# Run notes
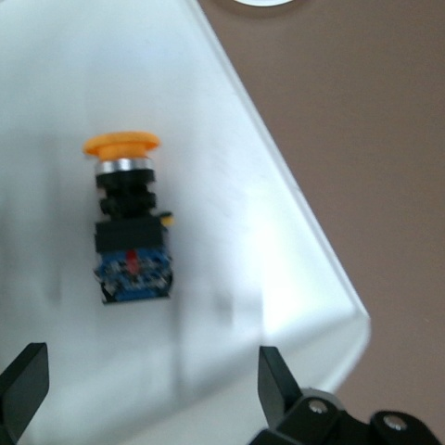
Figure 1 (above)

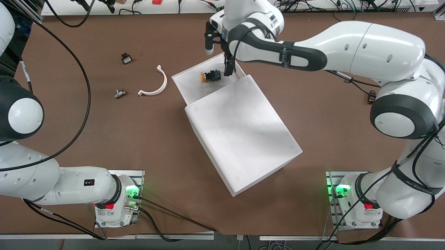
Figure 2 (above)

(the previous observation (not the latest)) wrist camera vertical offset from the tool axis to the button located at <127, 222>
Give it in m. 0.058 up
